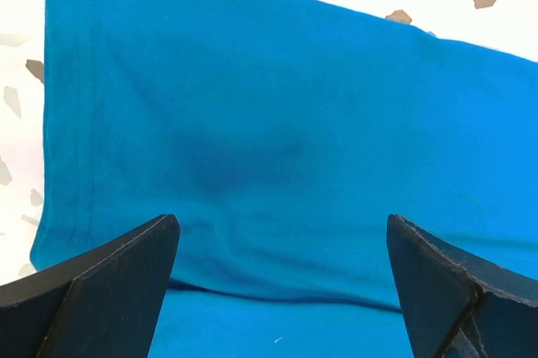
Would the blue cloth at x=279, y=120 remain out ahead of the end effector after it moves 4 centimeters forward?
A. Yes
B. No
A. Yes
